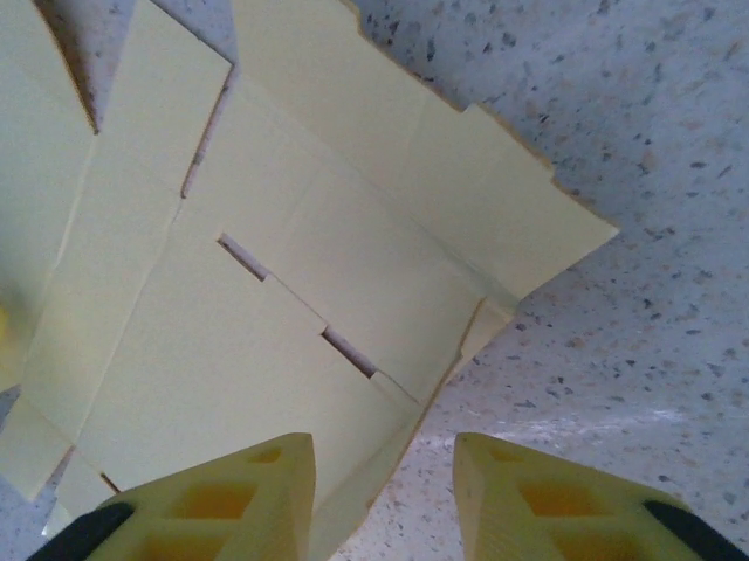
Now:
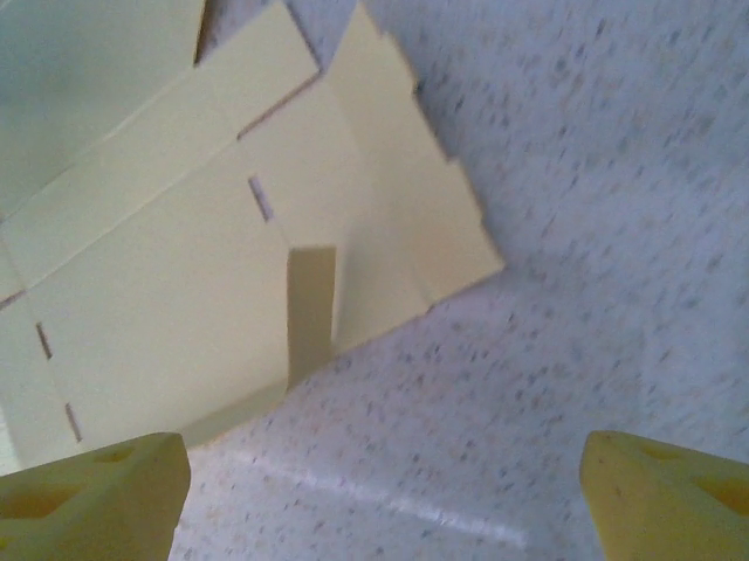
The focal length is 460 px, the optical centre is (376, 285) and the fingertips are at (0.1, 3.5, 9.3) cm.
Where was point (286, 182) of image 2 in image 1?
[261, 226]
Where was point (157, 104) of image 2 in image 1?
[85, 198]
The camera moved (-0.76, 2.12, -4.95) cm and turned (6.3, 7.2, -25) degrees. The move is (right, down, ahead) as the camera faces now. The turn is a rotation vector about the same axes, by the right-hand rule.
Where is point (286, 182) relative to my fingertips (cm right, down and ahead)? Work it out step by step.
Same point in image 1: (261, 226)
Lens distortion: small
With the camera's turn undone = (261, 226) rotated by (-6.3, -7.2, 25) degrees = (227, 218)
Shift in x = 227 - 286 = -59 px
Pixels from centre = 227 - 376 = -149 px
Depth = (focal length * move right - pixels from centre * move ahead) / shift = (460 * (-0.76) - (-149) * (-4.95)) / (-59) = (-349.6 - 737.55) / (-59) = -1087.15 / (-59) = 18.4 cm
Right of the camera = (x - centre x) * depth / focal length = (286 - 376) * 18.4 / 460 = -3.6 cm
Down from the camera = (y - centre y) * depth / focal length = (182 - 285) * 18.4 / 460 = -4.1 cm
From the fingertips = (right, down, depth) - fingertips = (-3.6, -4.1, 18.4) - (0.1, 3.5, 9.3) = (-3.7, -7.6, 9.1) cm
Between the fingers? no
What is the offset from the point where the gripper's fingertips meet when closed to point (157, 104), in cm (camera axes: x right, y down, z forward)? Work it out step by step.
Same point in image 1: (85, 198)
Lens distortion: small
With the camera's turn undone = (85, 198) rotated by (-6.3, -7.2, 25) degrees = (68, 110)
Shift in x = 68 - 157 = -89 px
Pixels from centre = 68 - 376 = -308 px
Depth = (focal length * move right - pixels from centre * move ahead) / shift = (460 * (-0.76) - (-308) * (-4.95)) / (-89) = (-349.6 - 1524.6) / (-89) = -1874.2 / (-89) = 21.1 cm
Right of the camera: about -10.1 cm
Down from the camera: about -8.4 cm
From the fingertips = (right, down, depth) - fingertips = (-10.1, -8.4, 21.1) - (0.1, 3.5, 9.3) = (-10.2, -11.9, 11.8) cm
Between the fingers? no
